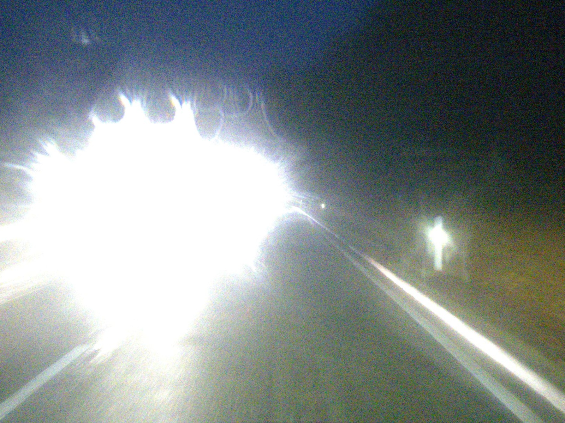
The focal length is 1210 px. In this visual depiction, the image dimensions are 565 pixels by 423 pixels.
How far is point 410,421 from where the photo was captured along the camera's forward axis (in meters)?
8.23

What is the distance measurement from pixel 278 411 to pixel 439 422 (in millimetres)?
1149

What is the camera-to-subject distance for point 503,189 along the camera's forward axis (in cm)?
2911

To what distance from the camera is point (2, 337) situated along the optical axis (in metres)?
12.4

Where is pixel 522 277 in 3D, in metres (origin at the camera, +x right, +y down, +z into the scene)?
(3.24, 0.89, 16.32)

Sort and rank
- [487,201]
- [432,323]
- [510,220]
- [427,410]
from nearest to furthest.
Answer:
[427,410]
[432,323]
[510,220]
[487,201]

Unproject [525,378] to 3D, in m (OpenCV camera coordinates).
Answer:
(1.99, 1.36, 9.88)

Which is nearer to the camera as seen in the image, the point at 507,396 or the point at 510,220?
the point at 507,396

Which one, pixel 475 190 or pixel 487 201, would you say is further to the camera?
pixel 475 190

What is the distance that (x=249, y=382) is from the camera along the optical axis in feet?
32.1

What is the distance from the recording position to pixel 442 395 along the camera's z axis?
925 cm

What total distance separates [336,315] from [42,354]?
5.03 metres

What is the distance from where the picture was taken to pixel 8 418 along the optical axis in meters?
8.12

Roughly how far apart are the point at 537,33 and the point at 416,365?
73.5ft

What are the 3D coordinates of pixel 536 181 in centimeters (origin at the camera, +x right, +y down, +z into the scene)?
(583, -69, 2770)

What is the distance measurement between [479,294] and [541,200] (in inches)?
293

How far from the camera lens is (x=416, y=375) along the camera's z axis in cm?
1022

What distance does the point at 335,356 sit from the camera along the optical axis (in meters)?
11.0

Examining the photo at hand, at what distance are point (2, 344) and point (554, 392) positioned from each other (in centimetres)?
560

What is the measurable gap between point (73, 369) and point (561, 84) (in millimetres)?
21672

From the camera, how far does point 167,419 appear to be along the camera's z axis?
804 centimetres

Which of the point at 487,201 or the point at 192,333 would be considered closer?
the point at 192,333

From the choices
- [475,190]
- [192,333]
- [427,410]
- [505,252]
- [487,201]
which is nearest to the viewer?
[427,410]
